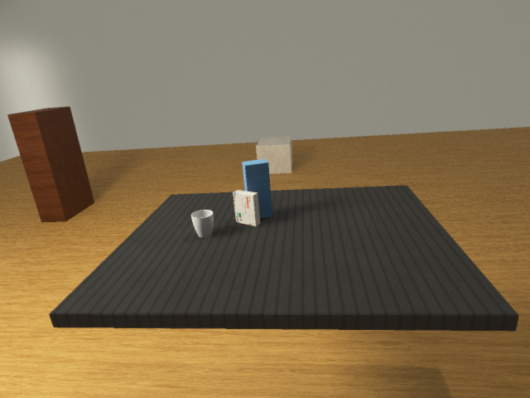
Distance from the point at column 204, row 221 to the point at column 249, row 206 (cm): 11.1 cm
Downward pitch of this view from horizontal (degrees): 20°
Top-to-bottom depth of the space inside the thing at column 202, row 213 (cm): 4.3 cm
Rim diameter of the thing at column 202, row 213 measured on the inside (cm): 4.5 cm
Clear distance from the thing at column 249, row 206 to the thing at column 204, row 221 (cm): 6.3 cm
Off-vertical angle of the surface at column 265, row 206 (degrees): 0°
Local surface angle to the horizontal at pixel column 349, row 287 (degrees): 0°
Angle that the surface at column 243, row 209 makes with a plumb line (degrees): 0°
